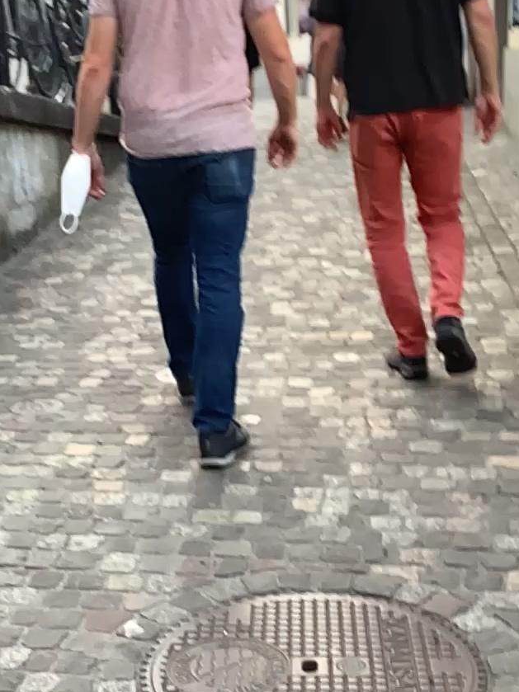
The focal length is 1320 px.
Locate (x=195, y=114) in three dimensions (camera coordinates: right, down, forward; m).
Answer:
(-0.19, -0.67, 3.87)

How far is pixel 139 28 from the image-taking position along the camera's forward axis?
3.81m

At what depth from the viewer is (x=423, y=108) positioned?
14.8 ft

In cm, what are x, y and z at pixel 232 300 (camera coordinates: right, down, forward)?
(-9, -14, 412)

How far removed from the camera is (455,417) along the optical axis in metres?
4.31

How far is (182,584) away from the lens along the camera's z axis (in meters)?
3.24

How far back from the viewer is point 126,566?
3.35m

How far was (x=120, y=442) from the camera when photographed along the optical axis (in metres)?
4.22

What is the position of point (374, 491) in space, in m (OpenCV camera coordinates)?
(0.32, 0.41, 3.76)

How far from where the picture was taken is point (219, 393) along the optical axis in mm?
4105

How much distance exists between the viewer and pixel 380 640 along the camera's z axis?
295cm

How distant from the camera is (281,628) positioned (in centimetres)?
301
